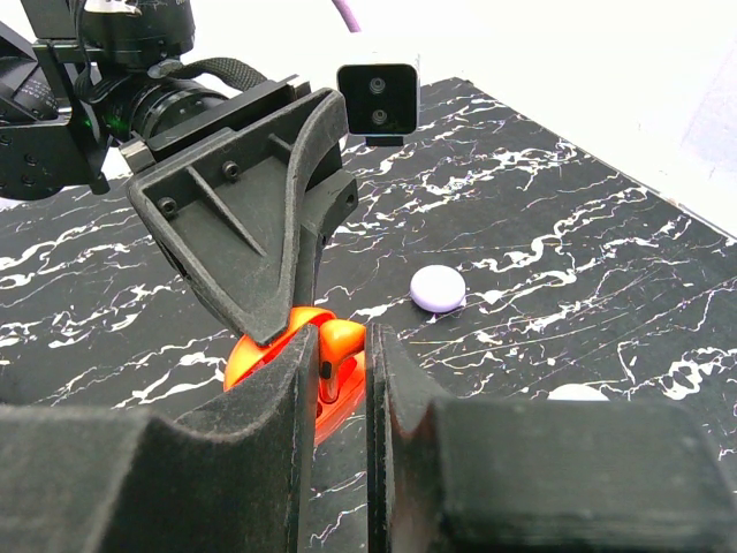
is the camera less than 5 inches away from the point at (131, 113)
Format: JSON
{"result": false}
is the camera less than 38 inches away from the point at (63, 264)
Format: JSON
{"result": true}
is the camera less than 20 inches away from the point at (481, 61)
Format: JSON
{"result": false}
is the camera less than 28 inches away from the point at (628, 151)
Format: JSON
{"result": true}
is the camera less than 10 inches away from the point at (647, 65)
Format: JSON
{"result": false}
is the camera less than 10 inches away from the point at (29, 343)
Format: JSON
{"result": false}
